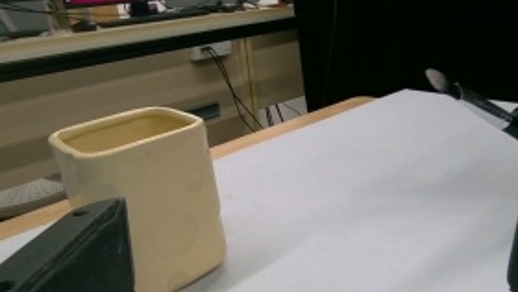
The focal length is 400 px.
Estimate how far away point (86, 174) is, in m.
0.217
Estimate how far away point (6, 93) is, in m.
1.222
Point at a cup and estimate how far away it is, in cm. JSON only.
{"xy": [132, 156], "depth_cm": 22.1}
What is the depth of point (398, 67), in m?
1.592
